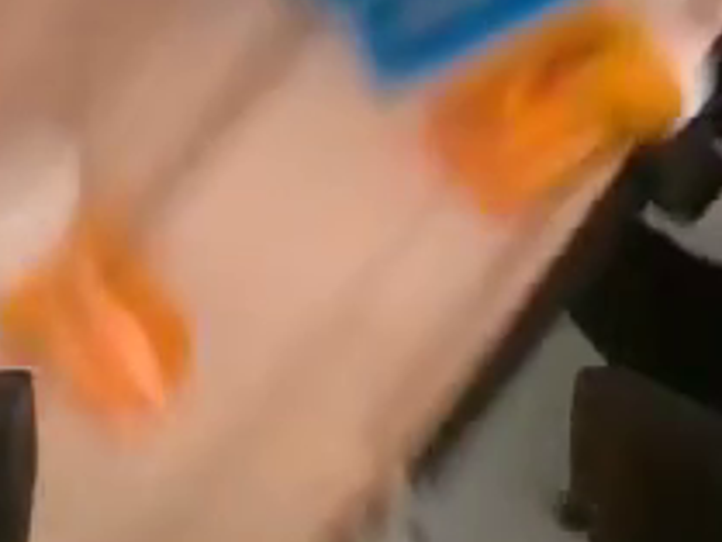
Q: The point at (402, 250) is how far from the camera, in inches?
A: 14.5 inches
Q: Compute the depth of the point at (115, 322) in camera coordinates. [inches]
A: 11.3 inches
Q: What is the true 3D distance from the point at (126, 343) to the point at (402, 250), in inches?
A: 4.3 inches
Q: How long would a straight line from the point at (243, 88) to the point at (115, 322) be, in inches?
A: 3.0 inches
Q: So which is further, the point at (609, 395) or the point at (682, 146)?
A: the point at (682, 146)
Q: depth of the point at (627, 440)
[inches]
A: 3.9 inches
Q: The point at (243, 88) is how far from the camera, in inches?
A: 12.4 inches
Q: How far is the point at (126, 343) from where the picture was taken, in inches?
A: 11.4 inches
